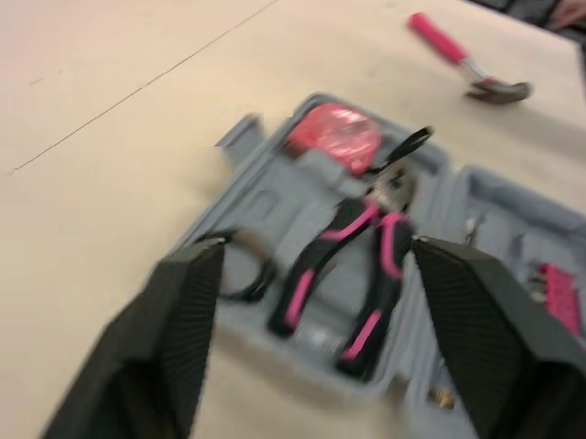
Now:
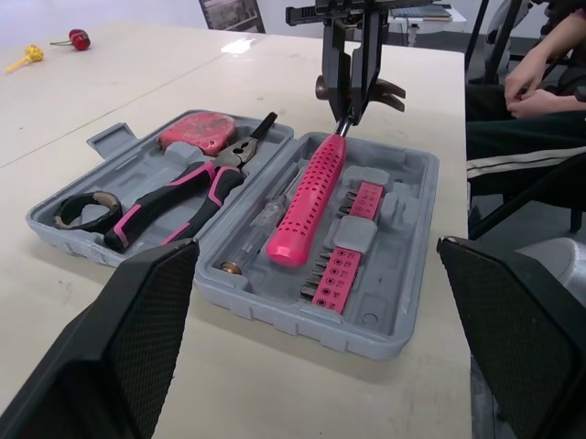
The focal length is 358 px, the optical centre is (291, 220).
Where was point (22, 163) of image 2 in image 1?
[102, 139]
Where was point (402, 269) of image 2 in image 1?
out of view
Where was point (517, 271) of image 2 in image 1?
on the gripper
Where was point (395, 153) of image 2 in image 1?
[566, 216]
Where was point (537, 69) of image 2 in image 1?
out of view
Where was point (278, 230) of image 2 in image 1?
hidden
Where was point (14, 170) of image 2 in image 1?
[95, 152]
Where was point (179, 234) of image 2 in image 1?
[370, 333]
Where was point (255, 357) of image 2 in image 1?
out of view
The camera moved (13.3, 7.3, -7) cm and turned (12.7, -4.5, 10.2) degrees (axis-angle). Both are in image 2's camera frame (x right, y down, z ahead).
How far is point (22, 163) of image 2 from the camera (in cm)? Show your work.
Match in image 1: (102, 139)
Lens distortion: small
Corrected for the turn = (102, 139) rotated by (-12.7, 4.5, -10.2) degrees = (135, 251)
Disparity in x = 135 − 22 = 113 px
Pixels from centre = 135 − 291 = -156 px
Depth = (focal length × move right − pixels from centre × move ahead) / disparity = (358 × 13.3 − (-156) × (-7)) / 113 = (4761.4 − 1092) / 113 = 3669.4 / 113 = 32.5 cm
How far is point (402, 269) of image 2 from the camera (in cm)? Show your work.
Match in image 1: out of view, so can't triangulate
Depth by eye ≈ 21.3 cm
